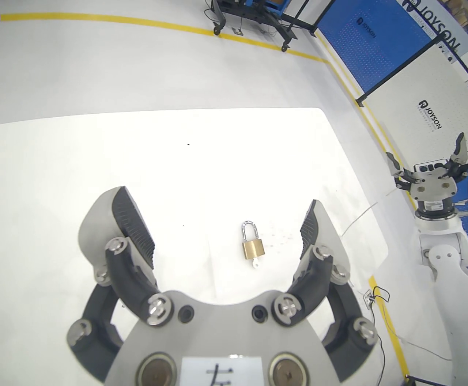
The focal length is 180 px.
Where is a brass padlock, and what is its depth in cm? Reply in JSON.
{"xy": [254, 249], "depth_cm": 35.3}
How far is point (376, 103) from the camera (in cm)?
231.2
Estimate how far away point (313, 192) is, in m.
0.495
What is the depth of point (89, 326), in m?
0.063
